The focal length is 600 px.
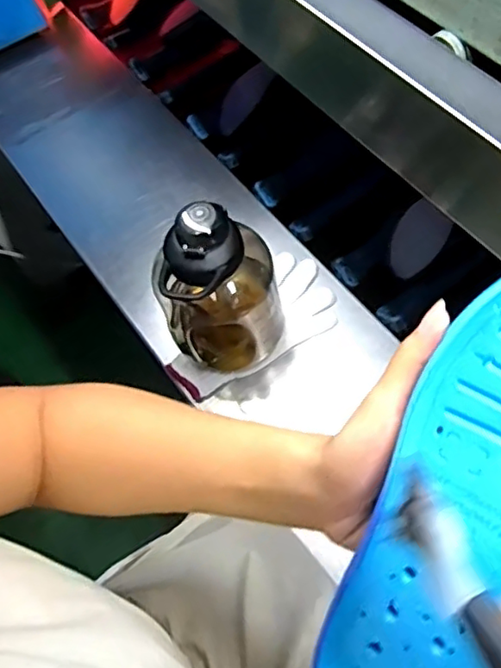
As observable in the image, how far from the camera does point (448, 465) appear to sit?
0.886 ft

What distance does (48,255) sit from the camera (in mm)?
1351

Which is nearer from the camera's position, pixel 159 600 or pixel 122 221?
pixel 159 600

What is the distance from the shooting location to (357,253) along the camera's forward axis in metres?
0.80

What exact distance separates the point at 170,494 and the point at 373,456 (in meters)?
0.13

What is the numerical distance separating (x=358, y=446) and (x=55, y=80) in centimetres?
92.5

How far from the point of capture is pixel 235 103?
3.021 feet

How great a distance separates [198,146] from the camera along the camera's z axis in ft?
2.92

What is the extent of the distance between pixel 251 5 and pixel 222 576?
40.47 inches

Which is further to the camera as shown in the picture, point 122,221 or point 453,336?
point 122,221

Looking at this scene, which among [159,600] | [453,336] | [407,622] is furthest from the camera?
[159,600]

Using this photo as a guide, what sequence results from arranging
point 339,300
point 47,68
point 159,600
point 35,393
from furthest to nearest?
point 47,68 > point 339,300 > point 159,600 > point 35,393

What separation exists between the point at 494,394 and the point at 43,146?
83.8 centimetres

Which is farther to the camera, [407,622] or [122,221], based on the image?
[122,221]

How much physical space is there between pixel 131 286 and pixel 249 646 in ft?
1.54

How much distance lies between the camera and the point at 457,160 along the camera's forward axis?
0.63 m

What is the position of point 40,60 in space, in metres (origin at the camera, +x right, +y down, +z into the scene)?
(-0.344, -0.457, 0.996)

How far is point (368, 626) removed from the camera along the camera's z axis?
0.970 ft

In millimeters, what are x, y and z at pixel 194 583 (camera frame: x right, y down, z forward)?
(-35, 173, 460)

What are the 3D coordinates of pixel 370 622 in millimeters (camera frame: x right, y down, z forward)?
(58, 133, 295)

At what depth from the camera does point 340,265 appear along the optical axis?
0.81m

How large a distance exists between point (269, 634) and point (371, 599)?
0.18m

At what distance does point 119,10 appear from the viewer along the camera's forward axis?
1.03m
